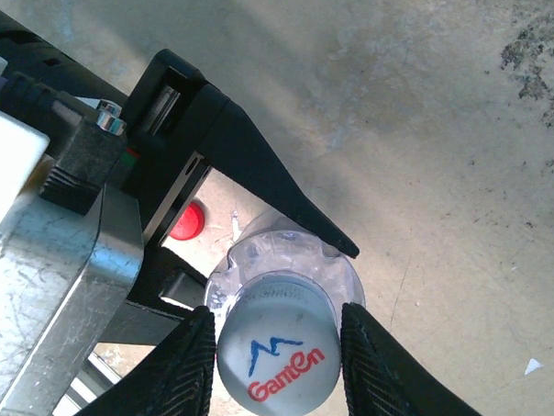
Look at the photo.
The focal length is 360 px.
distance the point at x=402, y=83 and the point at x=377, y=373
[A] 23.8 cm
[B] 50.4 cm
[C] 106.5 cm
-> A
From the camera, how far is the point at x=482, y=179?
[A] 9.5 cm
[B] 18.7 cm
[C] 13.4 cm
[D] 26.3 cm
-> D
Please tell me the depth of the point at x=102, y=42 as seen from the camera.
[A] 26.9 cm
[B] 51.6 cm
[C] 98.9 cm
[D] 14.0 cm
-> A
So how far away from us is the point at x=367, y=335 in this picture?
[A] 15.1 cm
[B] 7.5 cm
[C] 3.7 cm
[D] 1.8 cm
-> B
